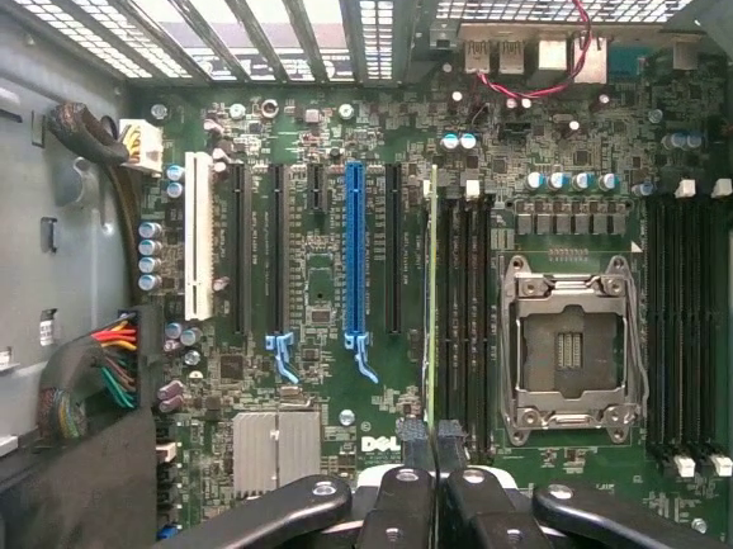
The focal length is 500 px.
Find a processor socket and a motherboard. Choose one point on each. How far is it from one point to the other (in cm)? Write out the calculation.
Processor socket: pixel (571, 346), depth: about 27.1 cm
Motherboard: pixel (419, 118), depth: about 27.1 cm
Offset in the image plane: about 14.9 cm
Depth offset = 27.1 - 27.1 = 0.0 cm
Straight-line distance = sqrt(offset in the image plane^2 + depth offset^2) = sqrt(14.9^2 + 0.0^2) = 14.9 cm
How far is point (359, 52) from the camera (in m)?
0.222
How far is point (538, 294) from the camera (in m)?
0.268
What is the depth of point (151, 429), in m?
0.239
